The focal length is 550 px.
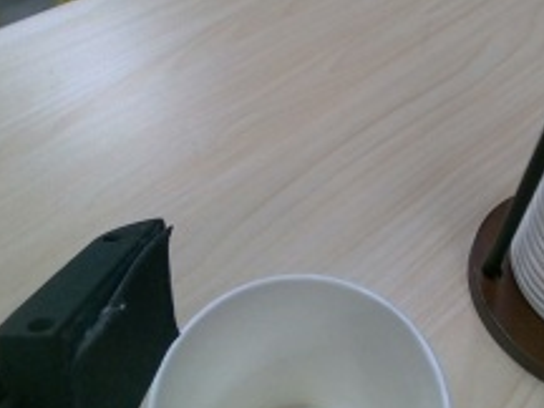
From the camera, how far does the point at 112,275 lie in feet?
0.26

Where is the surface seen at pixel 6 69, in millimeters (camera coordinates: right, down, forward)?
(-160, -82, 347)

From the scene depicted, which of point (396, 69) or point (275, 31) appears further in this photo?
point (275, 31)

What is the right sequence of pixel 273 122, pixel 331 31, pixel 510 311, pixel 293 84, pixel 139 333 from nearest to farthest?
1. pixel 139 333
2. pixel 510 311
3. pixel 273 122
4. pixel 293 84
5. pixel 331 31

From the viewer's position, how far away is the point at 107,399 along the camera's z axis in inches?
2.91

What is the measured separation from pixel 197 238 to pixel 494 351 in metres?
0.14

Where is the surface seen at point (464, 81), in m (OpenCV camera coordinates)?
(0.121, -0.076, 0.333)

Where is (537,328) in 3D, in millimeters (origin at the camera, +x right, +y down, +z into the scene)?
(109, 51, 213)

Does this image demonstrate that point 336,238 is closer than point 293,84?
Yes

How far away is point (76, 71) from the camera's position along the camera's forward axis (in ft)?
1.13

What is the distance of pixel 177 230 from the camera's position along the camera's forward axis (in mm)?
265

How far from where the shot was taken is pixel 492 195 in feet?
0.90

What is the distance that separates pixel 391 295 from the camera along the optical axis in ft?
0.78

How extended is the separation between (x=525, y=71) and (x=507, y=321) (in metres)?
0.19

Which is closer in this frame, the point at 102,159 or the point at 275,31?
the point at 102,159

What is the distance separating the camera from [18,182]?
0.942ft

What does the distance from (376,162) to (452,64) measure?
0.10 meters

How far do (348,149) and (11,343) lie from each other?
0.25m

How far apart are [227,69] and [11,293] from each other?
0.18 m

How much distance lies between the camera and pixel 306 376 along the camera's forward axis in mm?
193

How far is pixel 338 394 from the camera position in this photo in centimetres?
19.6

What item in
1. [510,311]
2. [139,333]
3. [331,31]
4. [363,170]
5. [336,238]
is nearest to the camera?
[139,333]

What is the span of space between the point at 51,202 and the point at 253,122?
4.44 inches
